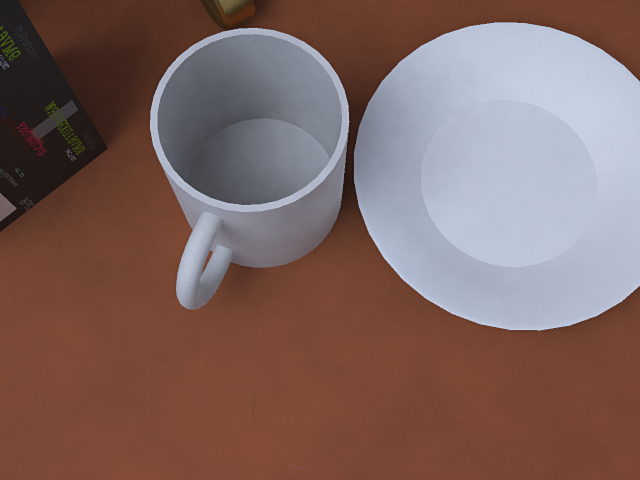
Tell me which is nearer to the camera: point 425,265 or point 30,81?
point 30,81

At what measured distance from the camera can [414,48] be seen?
480mm

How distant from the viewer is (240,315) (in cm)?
43.9

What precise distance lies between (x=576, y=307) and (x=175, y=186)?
199 mm

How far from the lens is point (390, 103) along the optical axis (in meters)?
0.451

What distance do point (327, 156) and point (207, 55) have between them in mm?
98

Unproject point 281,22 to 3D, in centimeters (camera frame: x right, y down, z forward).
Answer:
(-2.1, -12.0, 48.4)

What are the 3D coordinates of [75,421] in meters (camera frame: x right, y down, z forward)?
(-0.118, 0.088, 0.424)

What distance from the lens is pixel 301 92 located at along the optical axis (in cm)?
41.9

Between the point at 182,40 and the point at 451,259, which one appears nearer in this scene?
the point at 451,259

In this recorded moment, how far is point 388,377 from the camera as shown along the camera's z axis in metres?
0.431

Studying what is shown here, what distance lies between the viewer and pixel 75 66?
47.6 centimetres

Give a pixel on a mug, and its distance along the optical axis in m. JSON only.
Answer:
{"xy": [250, 151], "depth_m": 0.459}

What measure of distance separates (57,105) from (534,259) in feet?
0.797

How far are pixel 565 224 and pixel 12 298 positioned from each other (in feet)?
0.929

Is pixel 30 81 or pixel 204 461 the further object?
pixel 204 461

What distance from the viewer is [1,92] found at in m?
0.358

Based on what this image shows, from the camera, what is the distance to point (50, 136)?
41.1cm
